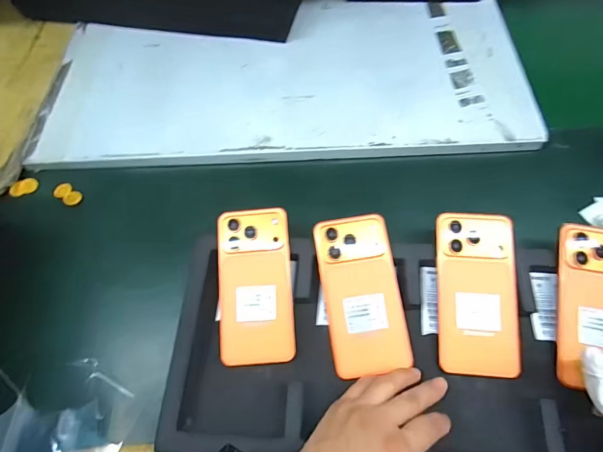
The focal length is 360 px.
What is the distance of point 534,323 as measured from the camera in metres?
0.380

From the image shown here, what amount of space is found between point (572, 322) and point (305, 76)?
1.438 feet

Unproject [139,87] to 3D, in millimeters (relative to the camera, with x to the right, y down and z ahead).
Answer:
(-244, -208, 546)

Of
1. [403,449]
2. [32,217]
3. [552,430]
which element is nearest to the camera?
[403,449]

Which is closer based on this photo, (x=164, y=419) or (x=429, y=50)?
(x=164, y=419)

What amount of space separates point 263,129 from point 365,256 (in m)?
0.227

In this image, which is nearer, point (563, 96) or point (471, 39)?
point (471, 39)

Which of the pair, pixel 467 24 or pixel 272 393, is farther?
pixel 467 24

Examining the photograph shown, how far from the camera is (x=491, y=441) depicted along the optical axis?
0.329 m

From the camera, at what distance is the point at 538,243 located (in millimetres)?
416

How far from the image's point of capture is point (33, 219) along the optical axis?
0.457 metres

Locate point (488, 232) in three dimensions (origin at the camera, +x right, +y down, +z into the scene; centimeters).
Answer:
(19.8, 0.7, 38.3)

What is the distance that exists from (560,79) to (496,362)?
1303 millimetres

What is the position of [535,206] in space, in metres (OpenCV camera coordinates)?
(0.290, -0.025, 0.449)

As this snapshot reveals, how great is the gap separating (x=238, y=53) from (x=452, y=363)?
0.513 meters

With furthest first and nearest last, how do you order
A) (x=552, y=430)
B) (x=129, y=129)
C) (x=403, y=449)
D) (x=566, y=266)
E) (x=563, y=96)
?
(x=563, y=96) → (x=129, y=129) → (x=566, y=266) → (x=552, y=430) → (x=403, y=449)

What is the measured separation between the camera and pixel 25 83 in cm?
58.2

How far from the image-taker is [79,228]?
0.479 meters

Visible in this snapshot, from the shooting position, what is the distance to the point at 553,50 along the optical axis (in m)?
1.238

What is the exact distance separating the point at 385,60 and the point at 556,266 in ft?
1.174

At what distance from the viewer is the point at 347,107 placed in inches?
19.64

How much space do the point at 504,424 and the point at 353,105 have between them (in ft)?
1.321

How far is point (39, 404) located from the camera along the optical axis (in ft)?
1.238
